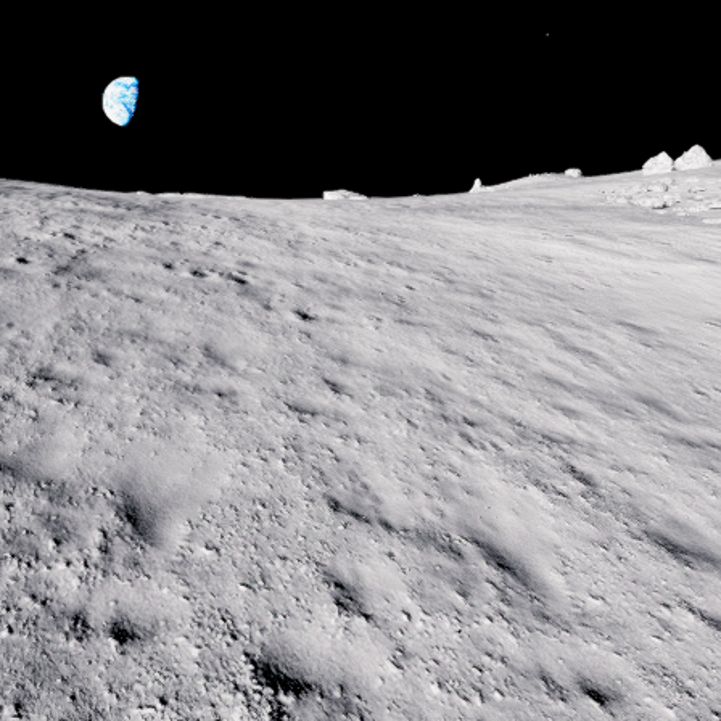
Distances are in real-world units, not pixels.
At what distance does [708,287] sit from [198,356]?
53.4 feet

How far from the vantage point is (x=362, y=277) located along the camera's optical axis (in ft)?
52.0

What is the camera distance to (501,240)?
73.3ft

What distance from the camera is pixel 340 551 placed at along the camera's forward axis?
5849mm

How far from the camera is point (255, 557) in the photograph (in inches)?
218

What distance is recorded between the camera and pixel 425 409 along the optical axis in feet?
29.3

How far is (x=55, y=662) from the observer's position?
4.21 metres

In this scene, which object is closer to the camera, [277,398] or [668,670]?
[668,670]

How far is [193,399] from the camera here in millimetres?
8004

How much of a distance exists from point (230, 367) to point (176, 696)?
18.6 feet

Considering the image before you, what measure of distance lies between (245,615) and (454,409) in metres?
5.18

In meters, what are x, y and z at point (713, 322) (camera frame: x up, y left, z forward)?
(1.11, -9.52, 14.50)

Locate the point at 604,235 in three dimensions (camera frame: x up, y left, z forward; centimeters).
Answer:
(568, -1084, 2322)

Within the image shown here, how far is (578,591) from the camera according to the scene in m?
6.00

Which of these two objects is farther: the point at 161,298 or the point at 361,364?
the point at 161,298

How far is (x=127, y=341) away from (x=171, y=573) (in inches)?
220

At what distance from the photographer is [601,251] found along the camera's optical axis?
20.8 meters

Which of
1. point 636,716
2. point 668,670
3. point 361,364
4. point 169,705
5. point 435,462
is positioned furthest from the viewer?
point 361,364

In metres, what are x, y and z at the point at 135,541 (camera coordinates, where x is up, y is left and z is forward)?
(-1.84, 2.33, 5.40)

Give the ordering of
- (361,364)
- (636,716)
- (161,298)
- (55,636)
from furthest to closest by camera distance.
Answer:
(161,298) → (361,364) → (636,716) → (55,636)

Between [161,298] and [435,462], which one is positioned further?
[161,298]

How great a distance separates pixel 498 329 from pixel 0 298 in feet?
37.0

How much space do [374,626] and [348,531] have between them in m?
1.18
